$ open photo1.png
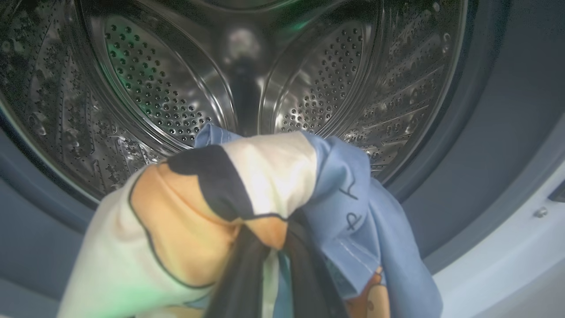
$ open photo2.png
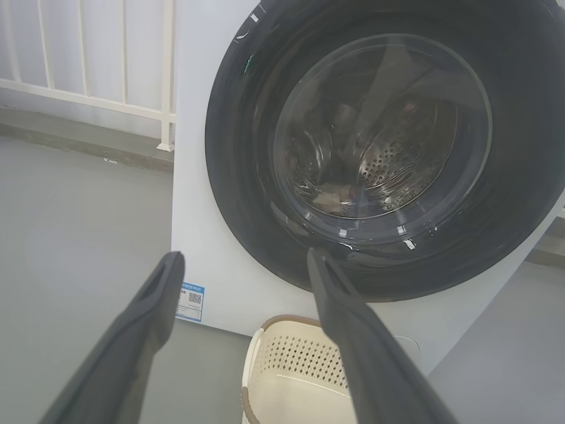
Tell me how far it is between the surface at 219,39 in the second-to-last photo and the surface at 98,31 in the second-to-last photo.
That's roughly 18.6 centimeters.
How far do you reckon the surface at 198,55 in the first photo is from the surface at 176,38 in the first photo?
Roughly 4.2 centimeters in a straight line.
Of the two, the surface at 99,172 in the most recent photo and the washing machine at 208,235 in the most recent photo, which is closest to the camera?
Going with the washing machine at 208,235 in the most recent photo.
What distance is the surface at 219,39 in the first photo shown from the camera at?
The depth is 35.4 centimeters.
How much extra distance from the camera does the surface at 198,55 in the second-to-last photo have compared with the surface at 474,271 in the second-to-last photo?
Estimated 20.0 centimeters.
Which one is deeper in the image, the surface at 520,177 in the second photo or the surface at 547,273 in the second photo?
Probably the surface at 547,273 in the second photo.
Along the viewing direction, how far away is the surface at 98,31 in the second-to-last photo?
31.8 centimeters from the camera.
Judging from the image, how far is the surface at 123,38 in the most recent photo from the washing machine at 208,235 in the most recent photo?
It's about 104.9 centimeters.
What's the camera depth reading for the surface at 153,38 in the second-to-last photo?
About 34.7 centimeters from the camera.
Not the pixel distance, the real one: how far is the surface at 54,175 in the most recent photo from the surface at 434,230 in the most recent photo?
I get 134.3 centimeters.
